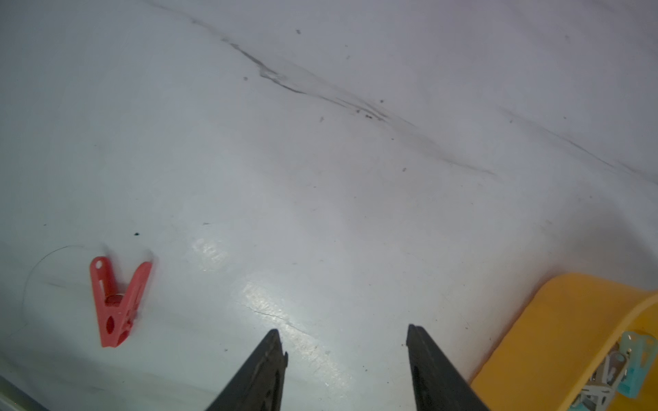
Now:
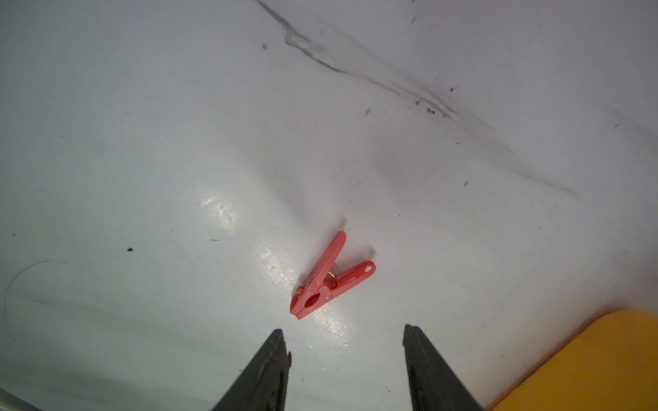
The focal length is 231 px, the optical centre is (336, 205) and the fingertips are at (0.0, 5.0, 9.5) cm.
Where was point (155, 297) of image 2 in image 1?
[154, 278]
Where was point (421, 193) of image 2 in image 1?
[370, 179]
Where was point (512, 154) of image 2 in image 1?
[435, 145]
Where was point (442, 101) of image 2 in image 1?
[376, 109]
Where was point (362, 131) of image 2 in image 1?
[319, 133]
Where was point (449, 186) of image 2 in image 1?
[391, 174]
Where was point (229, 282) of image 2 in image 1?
[218, 260]
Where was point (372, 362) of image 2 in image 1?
[347, 339]
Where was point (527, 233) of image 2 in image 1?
[462, 209]
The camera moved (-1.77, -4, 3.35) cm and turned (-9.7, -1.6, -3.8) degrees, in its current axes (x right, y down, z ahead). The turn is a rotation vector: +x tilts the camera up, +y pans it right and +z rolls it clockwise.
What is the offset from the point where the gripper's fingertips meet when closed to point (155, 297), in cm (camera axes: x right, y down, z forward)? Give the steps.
Match in image 1: (154, 278)
Lens distortion: small
Corrected for the turn = (154, 278) rotated by (9.7, 1.6, 3.8) degrees = (167, 225)
Shift in y = 225 - 297 = -72 px
Pixels from centre = 225 - 205 = 20 px
Depth = (focal length * move down - pixels from centre * move ahead) / shift = (231 * (-4) - 20 * 3.35) / (-72) = (-924 - 67) / (-72) = -991 / (-72) = 13.8 cm
Right of the camera ~ -10.9 cm
Down from the camera ~ 5.2 cm
Offset = (right, down, depth) - fingertips = (-10.9, 5.2, 13.8) - (0.0, 5.0, 9.5) = (-10.9, 0.2, 4.3) cm
Would closing now pinch that exact spot? no
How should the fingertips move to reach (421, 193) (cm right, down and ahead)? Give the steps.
Match in image 1: (370, 179)
Lens distortion: small
Corrected for the turn = (370, 179) rotated by (9.7, 1.6, 3.8) degrees = (381, 141)
Shift in y = 141 - 193 = -52 px
Pixels from centre = 141 - 205 = -64 px
Depth = (focal length * move down - pixels from centre * move ahead) / shift = (231 * (-4) - (-64) * 3.35) / (-52) = (-924 - (-214.4)) / (-52) = -709.6 / (-52) = 13.6 cm
Right of the camera = (x - centre x) * depth / focal length = (421 - 336) * 13.6 / 231 = 5.0 cm
Down from the camera = (y - centre y) * depth / focal length = (193 - 205) * 13.6 / 231 = -0.7 cm
Offset = (right, down, depth) - fingertips = (5.0, -0.7, 13.6) - (0.0, 5.0, 9.5) = (5.0, -5.7, 4.1) cm
Would closing now pinch that exact spot? no
